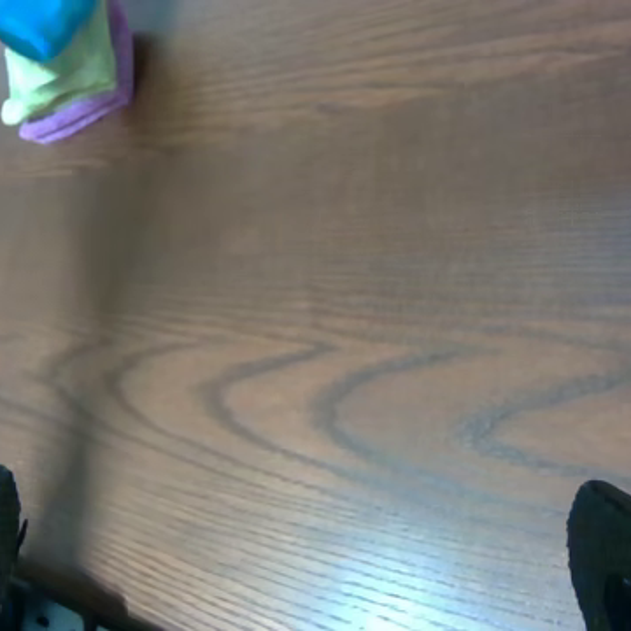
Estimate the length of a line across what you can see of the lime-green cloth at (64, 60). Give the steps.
Actual span ≈ 11.3 cm
Edges: (8, 82), (112, 42)
Span in pixels = √((112 - 8)² + (82 - 42)²) = 111 px
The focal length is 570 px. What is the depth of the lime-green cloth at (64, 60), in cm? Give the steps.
Distance = focal length · actual span / span in pixels = 570 · 11.3 / 111 = 58.0 cm
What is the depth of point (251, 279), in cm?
42.8
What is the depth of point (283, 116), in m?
0.458
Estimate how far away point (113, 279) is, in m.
0.518
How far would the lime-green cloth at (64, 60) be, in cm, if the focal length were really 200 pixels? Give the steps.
Distance = focal length · actual span / span in pixels = 200 · 11.3 / 111 = 20.4 cm
